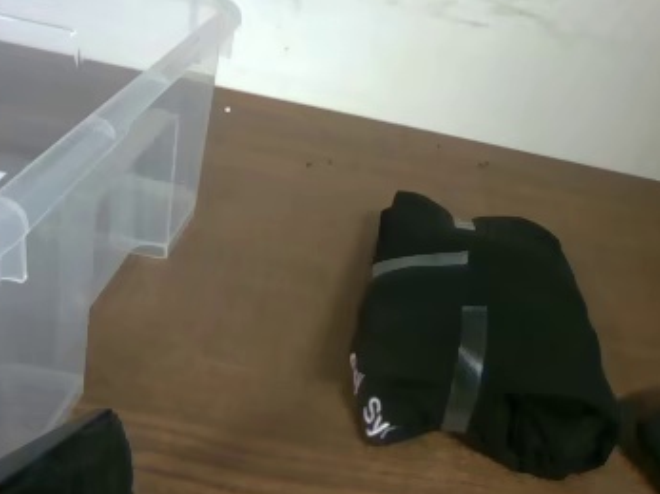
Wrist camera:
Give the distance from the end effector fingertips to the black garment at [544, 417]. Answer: ~208 mm
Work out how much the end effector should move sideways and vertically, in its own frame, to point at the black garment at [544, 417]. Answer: right 56 mm, down 133 mm
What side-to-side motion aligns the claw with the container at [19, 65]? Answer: left 260 mm
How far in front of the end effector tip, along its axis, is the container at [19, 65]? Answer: ~323 mm
